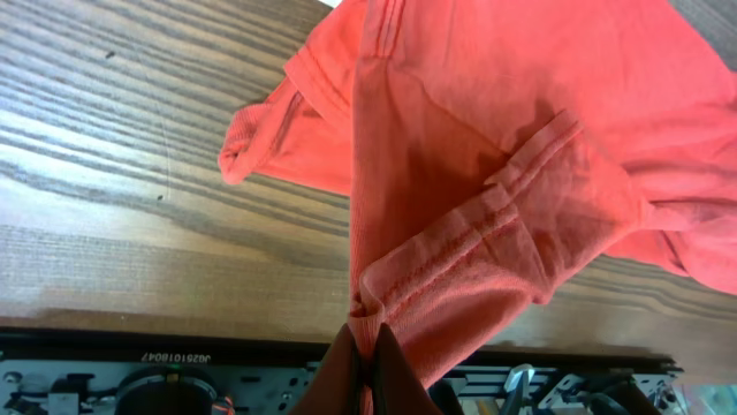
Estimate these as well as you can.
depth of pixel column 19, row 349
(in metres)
0.235 m
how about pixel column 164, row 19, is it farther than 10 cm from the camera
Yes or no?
Yes
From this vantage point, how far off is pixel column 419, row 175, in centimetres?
22.7 cm
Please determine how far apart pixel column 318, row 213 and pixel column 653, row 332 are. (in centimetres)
46.9 cm
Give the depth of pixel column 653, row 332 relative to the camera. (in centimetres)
46.3 cm
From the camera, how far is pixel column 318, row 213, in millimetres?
251 mm
